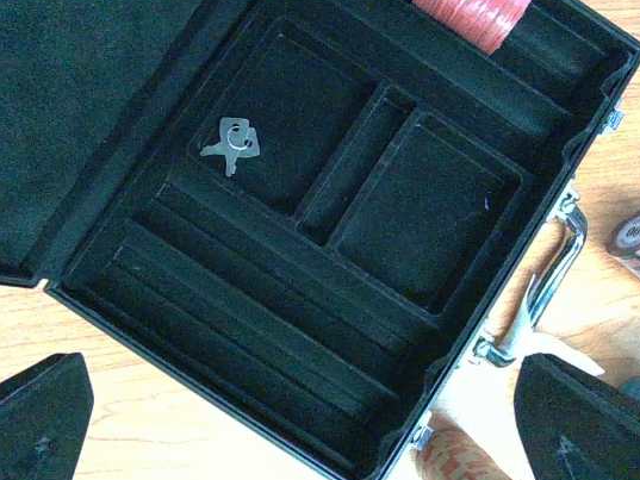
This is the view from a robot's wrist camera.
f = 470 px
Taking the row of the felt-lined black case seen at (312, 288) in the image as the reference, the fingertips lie below it.
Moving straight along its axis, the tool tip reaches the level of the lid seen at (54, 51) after 126mm.
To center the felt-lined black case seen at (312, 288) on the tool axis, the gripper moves 6mm to the right and 75mm down.
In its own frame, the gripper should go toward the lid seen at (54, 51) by 101mm to the left and 52mm up.
